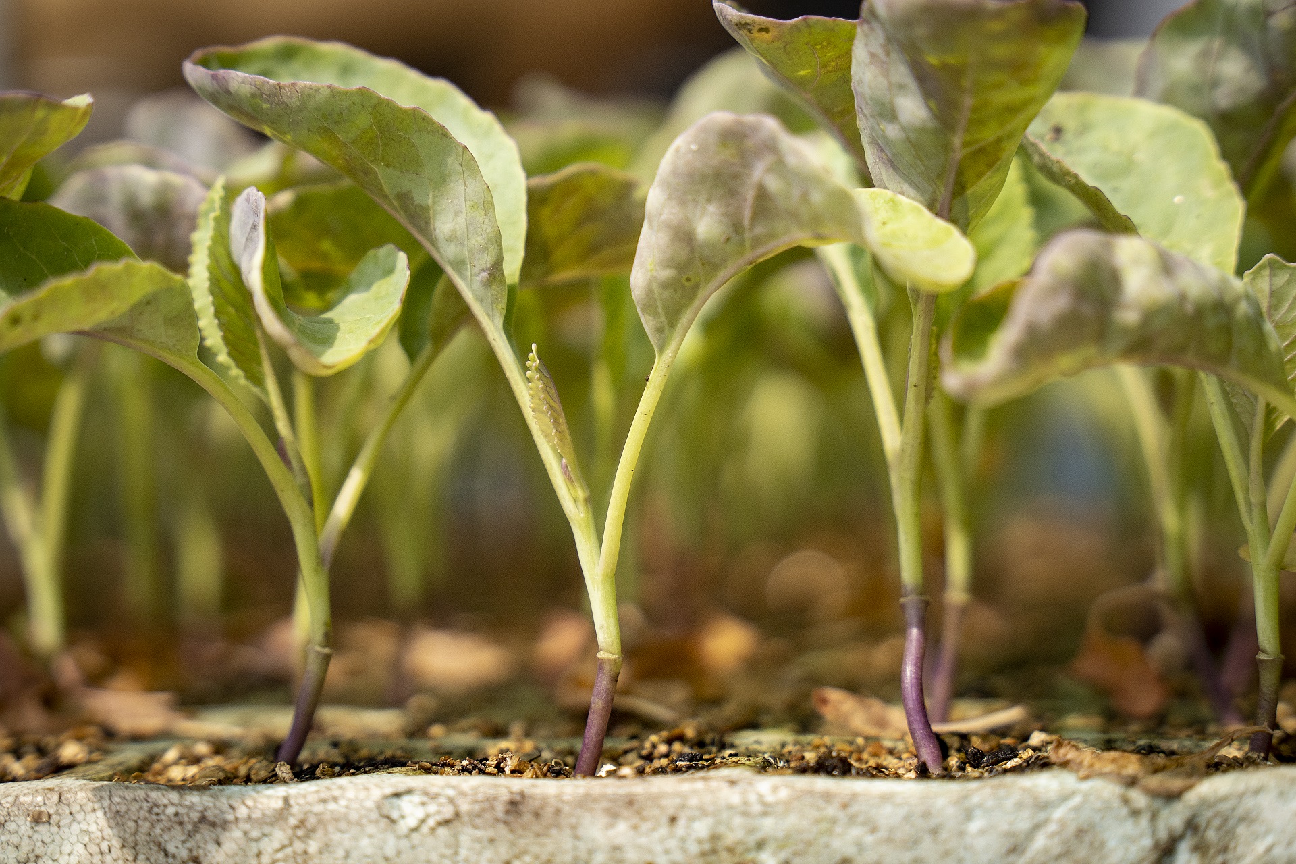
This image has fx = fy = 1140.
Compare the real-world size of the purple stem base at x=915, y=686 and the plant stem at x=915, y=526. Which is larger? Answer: plant stem
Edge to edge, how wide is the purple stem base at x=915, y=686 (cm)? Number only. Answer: 0.2
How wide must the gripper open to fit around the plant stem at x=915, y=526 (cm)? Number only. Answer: 0.2
